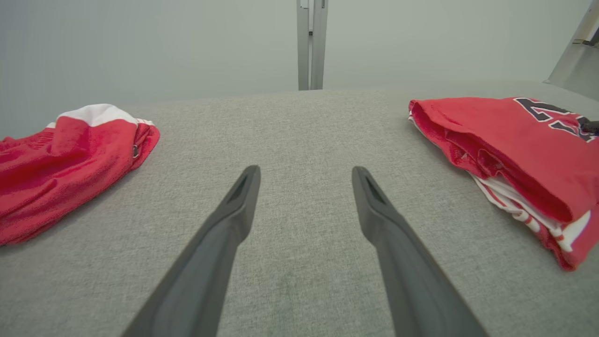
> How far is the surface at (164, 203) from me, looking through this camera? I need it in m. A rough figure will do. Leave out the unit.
0.20
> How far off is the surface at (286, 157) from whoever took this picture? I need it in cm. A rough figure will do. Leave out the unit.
24
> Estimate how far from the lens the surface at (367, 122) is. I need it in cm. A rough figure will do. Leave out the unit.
30
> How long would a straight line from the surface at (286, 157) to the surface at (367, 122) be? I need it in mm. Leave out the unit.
124
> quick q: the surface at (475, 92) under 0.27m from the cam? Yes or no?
no
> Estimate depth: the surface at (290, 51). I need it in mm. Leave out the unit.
653
